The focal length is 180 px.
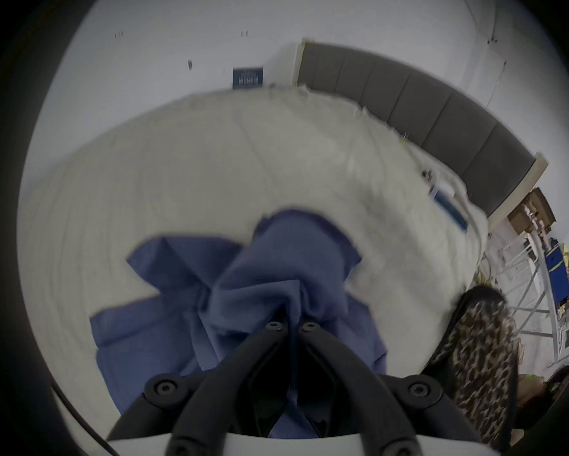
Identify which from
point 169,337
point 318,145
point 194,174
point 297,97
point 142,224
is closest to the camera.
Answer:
point 169,337

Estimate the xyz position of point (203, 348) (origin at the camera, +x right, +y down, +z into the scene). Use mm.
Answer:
(-82, 118, 143)

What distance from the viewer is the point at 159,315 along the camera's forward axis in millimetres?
158

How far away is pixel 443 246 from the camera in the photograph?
0.873 feet

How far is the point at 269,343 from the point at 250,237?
0.556 ft

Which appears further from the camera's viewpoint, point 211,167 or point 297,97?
point 297,97

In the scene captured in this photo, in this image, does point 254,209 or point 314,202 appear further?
point 314,202

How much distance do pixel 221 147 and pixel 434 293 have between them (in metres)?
0.47

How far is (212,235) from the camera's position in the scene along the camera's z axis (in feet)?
0.74

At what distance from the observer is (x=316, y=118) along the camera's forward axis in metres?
0.45

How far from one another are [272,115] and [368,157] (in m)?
0.28

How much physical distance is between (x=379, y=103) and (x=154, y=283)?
799 mm

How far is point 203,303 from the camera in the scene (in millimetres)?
171

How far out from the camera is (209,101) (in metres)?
0.50

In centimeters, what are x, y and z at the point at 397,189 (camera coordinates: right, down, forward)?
(23.8, -8.3, 33.3)

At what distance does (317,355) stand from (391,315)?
19.1 centimetres

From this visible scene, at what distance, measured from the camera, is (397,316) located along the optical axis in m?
0.19

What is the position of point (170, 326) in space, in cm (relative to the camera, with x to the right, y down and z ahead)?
(-12.6, 10.5, 15.5)

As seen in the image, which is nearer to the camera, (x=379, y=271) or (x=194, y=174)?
(x=379, y=271)

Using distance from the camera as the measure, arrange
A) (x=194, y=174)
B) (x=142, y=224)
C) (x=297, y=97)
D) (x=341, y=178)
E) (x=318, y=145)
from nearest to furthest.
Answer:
(x=142, y=224), (x=194, y=174), (x=341, y=178), (x=318, y=145), (x=297, y=97)

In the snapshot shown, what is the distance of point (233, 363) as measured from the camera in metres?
0.06

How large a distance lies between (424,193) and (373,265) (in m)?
0.27

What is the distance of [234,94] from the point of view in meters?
0.56
